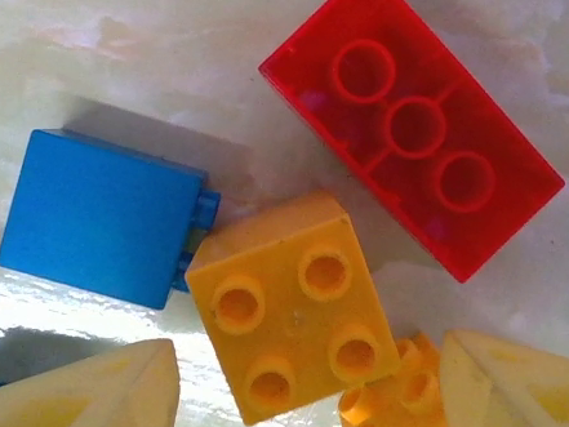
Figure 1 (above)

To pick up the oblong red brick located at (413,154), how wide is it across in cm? about 3.2 cm
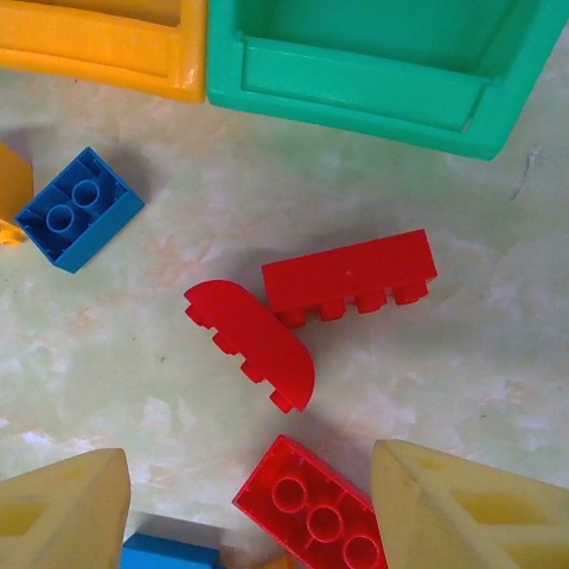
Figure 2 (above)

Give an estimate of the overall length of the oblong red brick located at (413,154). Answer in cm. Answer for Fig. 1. about 6.4 cm
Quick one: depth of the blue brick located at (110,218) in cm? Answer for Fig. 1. about 11.3 cm
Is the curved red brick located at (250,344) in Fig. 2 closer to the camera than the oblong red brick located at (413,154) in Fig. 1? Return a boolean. false
